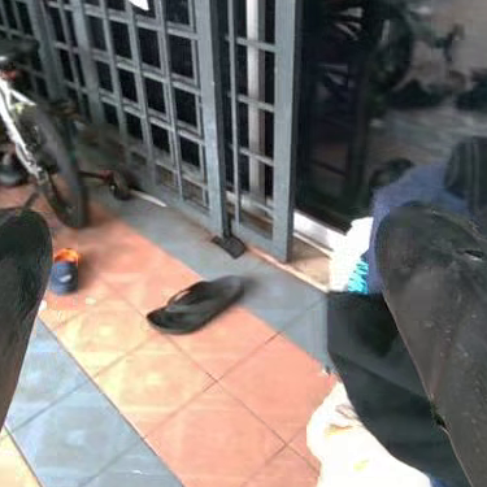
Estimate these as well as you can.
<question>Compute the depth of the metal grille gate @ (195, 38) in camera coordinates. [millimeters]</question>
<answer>1197</answer>
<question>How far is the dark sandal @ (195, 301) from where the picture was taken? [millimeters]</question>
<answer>1214</answer>
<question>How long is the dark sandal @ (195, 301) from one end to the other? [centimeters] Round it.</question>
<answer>23</answer>
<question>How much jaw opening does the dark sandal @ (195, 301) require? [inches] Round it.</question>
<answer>4</answer>
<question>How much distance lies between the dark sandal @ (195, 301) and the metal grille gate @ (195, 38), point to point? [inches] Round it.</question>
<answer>24</answer>
